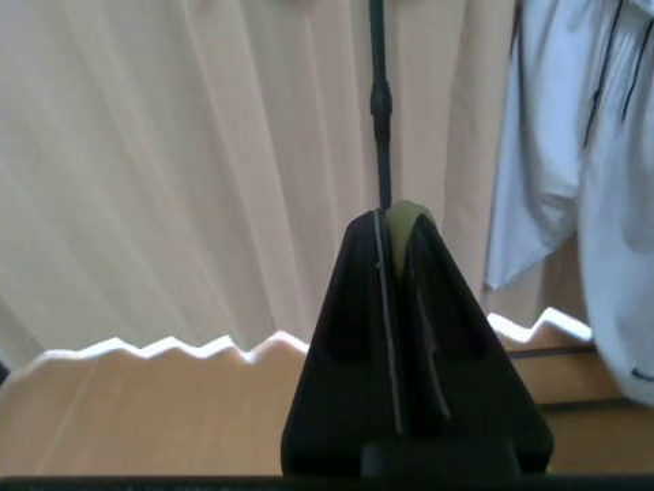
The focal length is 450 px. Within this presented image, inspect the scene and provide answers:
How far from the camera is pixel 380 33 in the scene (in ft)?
2.035

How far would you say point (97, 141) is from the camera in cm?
92.0

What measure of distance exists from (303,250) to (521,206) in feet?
1.705

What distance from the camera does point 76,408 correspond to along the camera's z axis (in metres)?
1.360

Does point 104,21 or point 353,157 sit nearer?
point 104,21

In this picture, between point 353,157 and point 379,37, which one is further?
point 353,157

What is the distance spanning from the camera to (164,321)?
1311mm

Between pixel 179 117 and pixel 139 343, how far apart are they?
2.634ft

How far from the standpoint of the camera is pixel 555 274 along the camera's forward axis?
1131 mm

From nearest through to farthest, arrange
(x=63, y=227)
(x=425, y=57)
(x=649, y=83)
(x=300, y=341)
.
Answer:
1. (x=649, y=83)
2. (x=425, y=57)
3. (x=63, y=227)
4. (x=300, y=341)

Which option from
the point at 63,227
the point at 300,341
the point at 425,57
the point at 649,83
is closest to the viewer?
the point at 649,83

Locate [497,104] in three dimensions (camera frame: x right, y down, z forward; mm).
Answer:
(314, -261, 798)

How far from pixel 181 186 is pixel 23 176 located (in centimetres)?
34.9

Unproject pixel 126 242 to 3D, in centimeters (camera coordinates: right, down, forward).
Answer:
(-48.7, -0.9, 110.6)

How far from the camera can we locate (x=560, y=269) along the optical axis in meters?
1.114

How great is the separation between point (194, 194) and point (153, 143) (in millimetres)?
143

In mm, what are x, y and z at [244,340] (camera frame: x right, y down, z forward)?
(-243, 278, 1327)

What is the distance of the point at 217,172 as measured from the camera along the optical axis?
100.1 centimetres

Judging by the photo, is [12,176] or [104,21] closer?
[104,21]

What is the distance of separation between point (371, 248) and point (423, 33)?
0.814 metres

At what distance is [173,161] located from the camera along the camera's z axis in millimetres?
930

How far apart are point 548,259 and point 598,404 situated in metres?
0.392

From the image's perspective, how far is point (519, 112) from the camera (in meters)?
0.812
